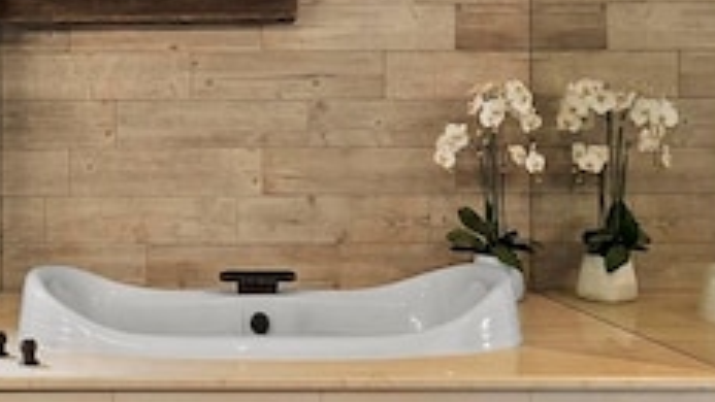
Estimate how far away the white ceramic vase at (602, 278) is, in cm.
322.7
